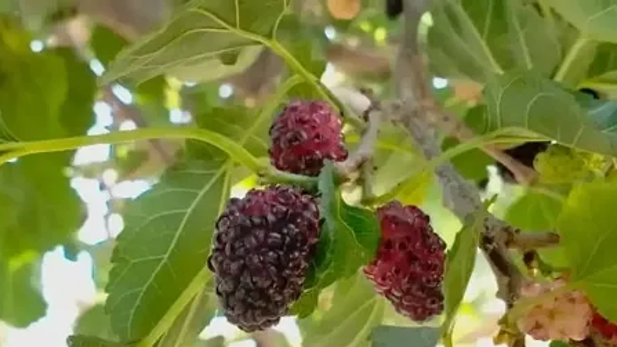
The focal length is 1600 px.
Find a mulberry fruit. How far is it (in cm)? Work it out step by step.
Position in the image: (264, 255)
Edge pixels: (240, 328), (285, 187)
Size in the image = √((285 - 240)² + (328 - 187)²) = 148 px
Real size ≈ 2.2 cm
Distance from the camera = focal length × real size / size in the image = 1600 × 2.2 / 148 = 23.8 cm
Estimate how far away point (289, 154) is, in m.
0.269
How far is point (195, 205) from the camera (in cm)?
30.7
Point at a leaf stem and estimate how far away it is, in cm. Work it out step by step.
Position in the image: (166, 133)
Edge pixels: (20, 144), (315, 180)
Size in the image = √((315 - 20)² + (180 - 144)²) = 297 px
Real size ≈ 5.1 cm
Distance from the camera = focal length × real size / size in the image = 1600 × 5.1 / 297 = 27.5 cm
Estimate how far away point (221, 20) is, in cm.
28.6
